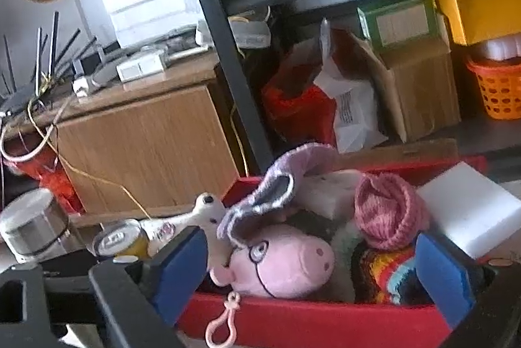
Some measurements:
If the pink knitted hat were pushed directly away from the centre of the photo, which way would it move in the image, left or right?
right
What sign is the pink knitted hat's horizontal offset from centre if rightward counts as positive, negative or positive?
positive
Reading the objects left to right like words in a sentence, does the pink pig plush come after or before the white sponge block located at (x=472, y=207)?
before
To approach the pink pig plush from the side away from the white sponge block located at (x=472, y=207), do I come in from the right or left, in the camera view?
left
